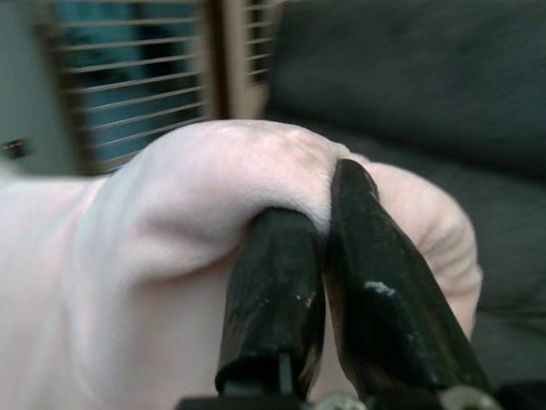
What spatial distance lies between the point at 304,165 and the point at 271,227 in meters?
0.017

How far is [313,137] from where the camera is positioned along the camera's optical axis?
0.093 metres

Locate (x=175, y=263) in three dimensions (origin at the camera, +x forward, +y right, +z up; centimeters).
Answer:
(7.8, -2.2, -1.4)

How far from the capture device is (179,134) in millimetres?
78

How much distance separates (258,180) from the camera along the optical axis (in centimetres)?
6.9

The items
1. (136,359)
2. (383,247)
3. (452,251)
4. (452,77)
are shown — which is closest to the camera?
(383,247)

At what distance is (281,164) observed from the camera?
71 millimetres

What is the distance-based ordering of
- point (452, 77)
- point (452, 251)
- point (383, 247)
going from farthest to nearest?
1. point (452, 77)
2. point (452, 251)
3. point (383, 247)

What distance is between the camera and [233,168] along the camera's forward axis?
2.76 inches

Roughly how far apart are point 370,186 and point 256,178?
28mm

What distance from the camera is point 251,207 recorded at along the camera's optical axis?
0.069 meters

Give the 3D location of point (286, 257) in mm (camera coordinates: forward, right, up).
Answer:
(59, 2, -10)

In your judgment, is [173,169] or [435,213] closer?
[173,169]

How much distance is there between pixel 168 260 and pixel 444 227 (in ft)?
0.253

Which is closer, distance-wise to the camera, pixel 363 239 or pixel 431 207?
pixel 363 239

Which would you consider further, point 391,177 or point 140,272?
point 391,177

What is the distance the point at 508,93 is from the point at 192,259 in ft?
1.529

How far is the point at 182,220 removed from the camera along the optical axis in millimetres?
74

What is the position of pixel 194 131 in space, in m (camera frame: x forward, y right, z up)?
(0.077, -0.018, 0.015)

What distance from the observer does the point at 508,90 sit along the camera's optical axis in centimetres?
40.8

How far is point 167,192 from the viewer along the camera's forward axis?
7.4cm
